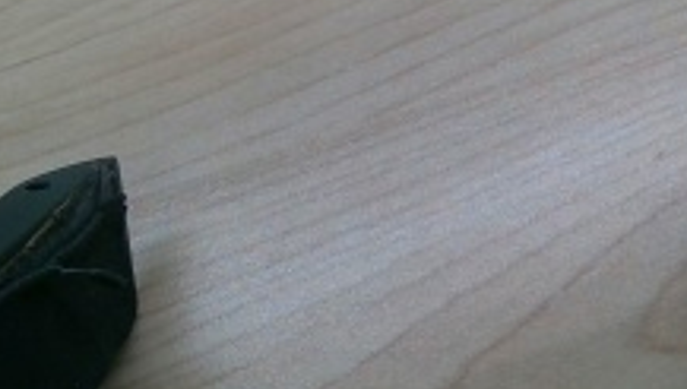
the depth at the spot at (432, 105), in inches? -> about 4.3 inches
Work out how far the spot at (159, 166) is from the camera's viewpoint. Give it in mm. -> about 108 millimeters
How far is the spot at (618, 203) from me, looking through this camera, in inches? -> about 4.0 inches
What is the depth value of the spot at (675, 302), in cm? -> about 9.5 centimeters
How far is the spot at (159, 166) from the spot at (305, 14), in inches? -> about 1.4 inches
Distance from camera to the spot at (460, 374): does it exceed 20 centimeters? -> no
